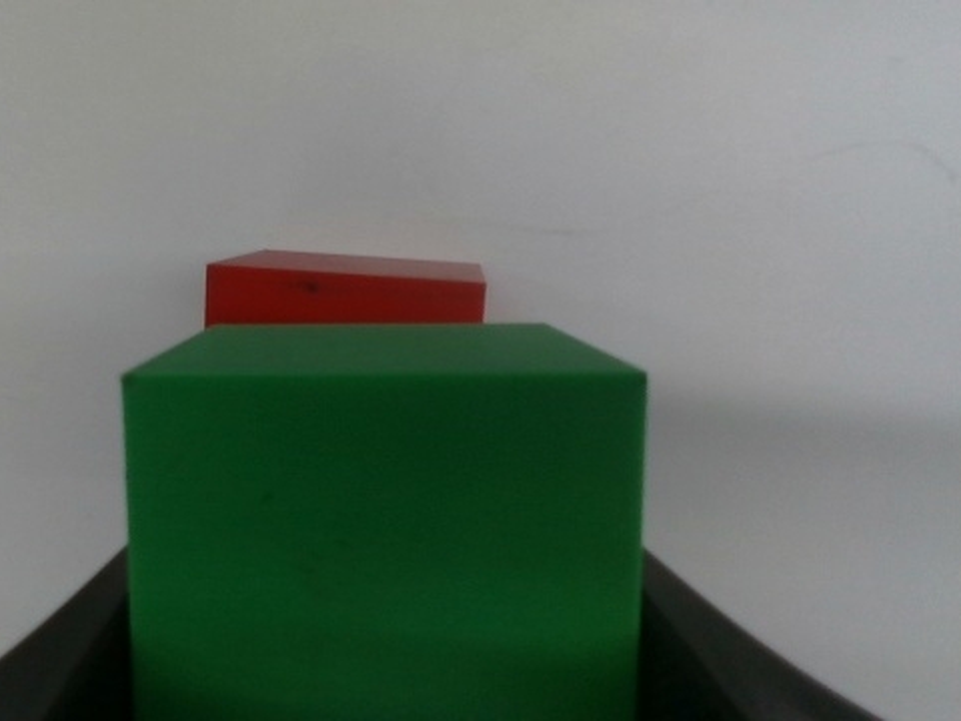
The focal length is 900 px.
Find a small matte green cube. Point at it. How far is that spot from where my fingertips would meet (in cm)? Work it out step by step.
Where the fingertips would meet: at (401, 600), depth ≈ 11.9 cm
Small matte green cube: at (385, 513), depth ≈ 9.2 cm
Forward = object depth − fingertip depth = 9.2 − 11.9 = -2.7 cm
Right of the fingertips ≈ -0.3 cm
Down from the fingertips ≈ -1.6 cm
Total distance = √(forward² + right² + down²) = √((-2.7)² + (-0.3)² + (-1.6)²) = 3.2 cm
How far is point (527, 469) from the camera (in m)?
0.092
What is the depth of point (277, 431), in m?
0.091
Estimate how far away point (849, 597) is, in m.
0.213
